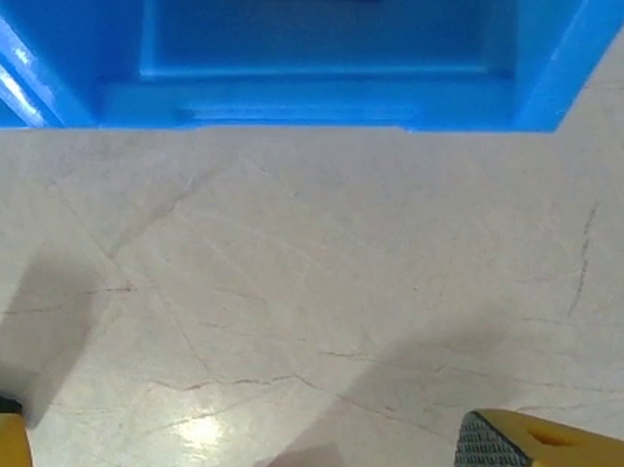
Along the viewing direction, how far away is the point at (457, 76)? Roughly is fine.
23 cm from the camera.
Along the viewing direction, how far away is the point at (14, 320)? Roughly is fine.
28 cm from the camera.
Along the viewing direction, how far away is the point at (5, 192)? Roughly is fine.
26 cm from the camera.
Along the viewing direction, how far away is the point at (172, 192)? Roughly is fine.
25 cm from the camera.
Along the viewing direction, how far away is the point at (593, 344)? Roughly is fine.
25 cm from the camera.
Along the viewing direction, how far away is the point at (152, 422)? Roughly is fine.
28 cm from the camera.
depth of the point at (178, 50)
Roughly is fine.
About 24 cm.
